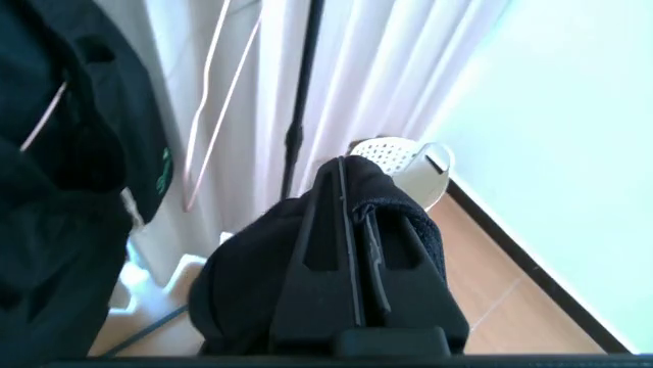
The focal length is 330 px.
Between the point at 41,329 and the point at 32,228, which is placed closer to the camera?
the point at 32,228

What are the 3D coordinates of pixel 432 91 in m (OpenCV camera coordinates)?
(0.455, -0.382, 1.404)

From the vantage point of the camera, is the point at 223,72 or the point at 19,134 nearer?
the point at 19,134

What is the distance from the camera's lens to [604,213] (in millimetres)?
1205

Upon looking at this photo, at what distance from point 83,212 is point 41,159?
0.09m

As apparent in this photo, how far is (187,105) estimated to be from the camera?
703mm

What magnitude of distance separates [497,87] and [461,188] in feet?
1.71

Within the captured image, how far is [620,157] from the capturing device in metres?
1.10

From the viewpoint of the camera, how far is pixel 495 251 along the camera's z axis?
5.170 feet

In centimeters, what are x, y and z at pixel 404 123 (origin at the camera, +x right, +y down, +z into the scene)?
(36.1, -26.6, 149.5)

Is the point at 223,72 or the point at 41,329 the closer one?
the point at 41,329

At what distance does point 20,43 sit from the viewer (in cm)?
35.8

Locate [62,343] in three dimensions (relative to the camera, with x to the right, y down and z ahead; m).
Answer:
(-0.322, 0.199, 0.411)

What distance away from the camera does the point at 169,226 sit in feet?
3.35

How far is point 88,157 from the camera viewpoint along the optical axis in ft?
1.37

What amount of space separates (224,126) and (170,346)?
77.4cm

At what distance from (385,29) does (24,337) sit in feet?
3.04

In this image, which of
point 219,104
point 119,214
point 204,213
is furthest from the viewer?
point 204,213

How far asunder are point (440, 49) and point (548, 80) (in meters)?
0.40

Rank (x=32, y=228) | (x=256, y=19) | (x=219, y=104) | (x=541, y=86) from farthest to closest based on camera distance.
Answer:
(x=541, y=86), (x=219, y=104), (x=256, y=19), (x=32, y=228)

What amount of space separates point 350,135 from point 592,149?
0.84 m

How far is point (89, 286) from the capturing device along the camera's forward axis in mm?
431

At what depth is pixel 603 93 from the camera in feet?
3.53
